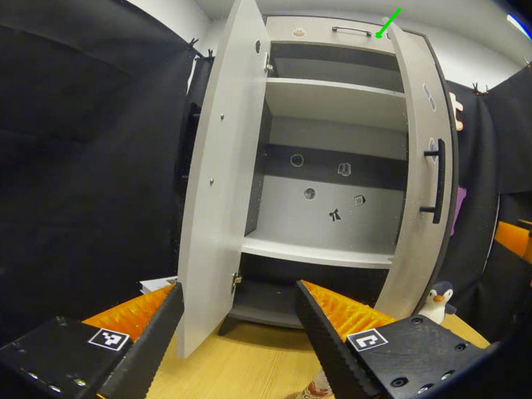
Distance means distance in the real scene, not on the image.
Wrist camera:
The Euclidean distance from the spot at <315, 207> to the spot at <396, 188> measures 29 centimetres.
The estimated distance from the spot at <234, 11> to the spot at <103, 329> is 45 centimetres.
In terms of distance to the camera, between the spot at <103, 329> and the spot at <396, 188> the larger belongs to the spot at <396, 188>.
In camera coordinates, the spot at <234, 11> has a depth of 24 centimetres.
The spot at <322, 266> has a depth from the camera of 72 centimetres.
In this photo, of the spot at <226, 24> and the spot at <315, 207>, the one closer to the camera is the spot at <226, 24>.
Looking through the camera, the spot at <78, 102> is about 53 centimetres away.
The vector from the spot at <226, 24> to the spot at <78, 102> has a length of 67 centimetres.
